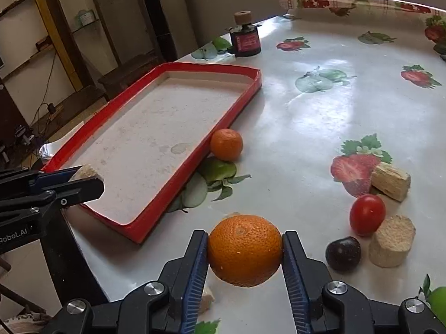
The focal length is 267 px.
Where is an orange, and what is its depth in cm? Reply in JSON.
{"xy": [245, 250], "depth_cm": 10.7}
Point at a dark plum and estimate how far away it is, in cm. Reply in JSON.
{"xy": [342, 253], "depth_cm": 17.8}
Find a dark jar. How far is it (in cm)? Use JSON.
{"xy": [245, 39], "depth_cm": 48.0}
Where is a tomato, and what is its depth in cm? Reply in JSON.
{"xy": [366, 214], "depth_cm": 19.2}
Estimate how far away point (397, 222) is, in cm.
17.7
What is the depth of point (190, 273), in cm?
9.0
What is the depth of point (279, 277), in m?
0.195
